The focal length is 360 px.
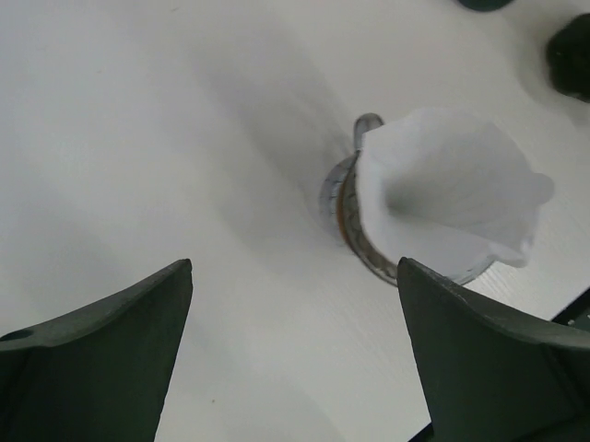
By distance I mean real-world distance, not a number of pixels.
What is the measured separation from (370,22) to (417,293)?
36.7cm

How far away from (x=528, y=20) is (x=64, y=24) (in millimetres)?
511

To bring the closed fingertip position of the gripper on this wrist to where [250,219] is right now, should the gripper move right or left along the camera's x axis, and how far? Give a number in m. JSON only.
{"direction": "left", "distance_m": 0.049}

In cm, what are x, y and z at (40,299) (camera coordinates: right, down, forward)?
(-27.3, 8.0, 37.6)

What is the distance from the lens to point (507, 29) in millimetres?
399

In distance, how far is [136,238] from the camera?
38.1 centimetres

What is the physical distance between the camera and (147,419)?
0.106 meters

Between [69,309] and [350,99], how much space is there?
375 mm

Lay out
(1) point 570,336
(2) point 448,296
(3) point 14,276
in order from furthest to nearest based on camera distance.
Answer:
1. (3) point 14,276
2. (2) point 448,296
3. (1) point 570,336

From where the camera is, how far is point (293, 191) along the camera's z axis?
388 millimetres

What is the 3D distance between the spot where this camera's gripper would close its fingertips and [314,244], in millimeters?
239

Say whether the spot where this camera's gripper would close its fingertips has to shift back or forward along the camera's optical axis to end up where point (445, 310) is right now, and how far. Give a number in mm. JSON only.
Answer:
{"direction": "back", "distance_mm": 48}

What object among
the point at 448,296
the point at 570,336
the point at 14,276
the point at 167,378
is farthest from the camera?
the point at 14,276

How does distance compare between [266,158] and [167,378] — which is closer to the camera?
[167,378]

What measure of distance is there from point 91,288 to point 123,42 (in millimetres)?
267

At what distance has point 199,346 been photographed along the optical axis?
0.381 m

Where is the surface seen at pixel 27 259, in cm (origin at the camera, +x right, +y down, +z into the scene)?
(-28.7, 3.7, 37.7)

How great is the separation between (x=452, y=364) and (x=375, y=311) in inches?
11.71

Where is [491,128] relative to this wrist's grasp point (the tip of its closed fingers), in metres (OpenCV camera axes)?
(0.117, -0.074, 0.063)

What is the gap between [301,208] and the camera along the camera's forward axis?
0.388 meters

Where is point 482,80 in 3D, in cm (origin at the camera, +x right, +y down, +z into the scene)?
(20.5, -15.9, 39.7)

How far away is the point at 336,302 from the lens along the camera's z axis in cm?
38.6

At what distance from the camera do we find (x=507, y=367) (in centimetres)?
7.2

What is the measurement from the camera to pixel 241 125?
0.388 metres

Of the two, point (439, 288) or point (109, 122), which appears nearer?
point (439, 288)

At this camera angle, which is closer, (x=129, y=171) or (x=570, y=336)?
(x=570, y=336)

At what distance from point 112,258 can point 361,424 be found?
1.051ft
